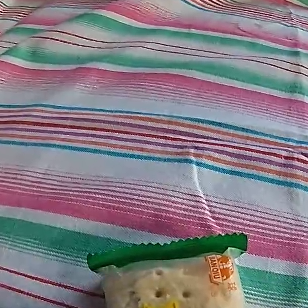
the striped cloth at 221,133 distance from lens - 16.5 cm
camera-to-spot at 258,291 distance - 11.1 cm
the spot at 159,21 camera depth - 25.0 cm
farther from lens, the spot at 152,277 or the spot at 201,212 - the spot at 201,212
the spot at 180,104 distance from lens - 18.1 cm
